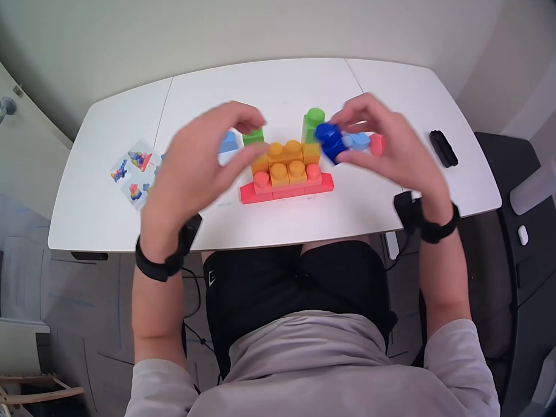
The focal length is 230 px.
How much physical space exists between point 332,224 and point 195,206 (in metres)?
0.333

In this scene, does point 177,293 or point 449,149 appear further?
point 449,149

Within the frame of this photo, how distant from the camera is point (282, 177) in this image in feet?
1.355

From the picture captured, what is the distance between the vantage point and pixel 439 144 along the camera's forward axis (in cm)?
51.8

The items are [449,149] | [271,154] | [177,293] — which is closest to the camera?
[177,293]

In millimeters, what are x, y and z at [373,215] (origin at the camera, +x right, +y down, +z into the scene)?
(207, 15, 474)

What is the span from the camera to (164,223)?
218 millimetres

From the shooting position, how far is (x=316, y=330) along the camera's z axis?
363 mm

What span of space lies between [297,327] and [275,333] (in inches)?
1.64

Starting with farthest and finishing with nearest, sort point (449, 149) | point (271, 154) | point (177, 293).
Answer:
point (449, 149), point (271, 154), point (177, 293)

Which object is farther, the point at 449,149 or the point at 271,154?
the point at 449,149

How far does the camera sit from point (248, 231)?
48.5cm

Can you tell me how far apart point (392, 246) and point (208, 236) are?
104.9 centimetres

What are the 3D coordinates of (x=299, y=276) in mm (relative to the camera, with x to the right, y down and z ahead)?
(50, 152, 505)

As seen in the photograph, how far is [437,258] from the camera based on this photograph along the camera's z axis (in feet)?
0.929

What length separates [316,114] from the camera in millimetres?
325

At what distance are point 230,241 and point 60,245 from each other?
56.0cm

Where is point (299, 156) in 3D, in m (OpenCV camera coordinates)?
(0.040, -0.093, 0.410)

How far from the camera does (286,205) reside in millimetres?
483

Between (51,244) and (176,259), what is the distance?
619 mm

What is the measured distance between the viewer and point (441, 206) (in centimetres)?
23.5

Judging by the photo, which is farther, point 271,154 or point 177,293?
point 271,154

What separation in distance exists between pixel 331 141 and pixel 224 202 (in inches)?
11.32
